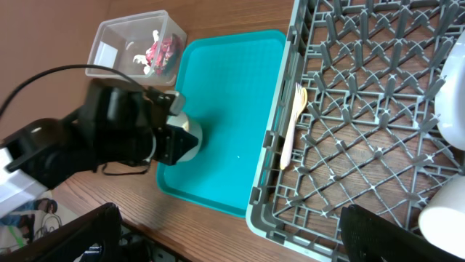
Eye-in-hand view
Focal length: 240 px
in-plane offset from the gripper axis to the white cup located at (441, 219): Right: 23cm / down: 12cm
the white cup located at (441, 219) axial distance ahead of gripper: 12cm
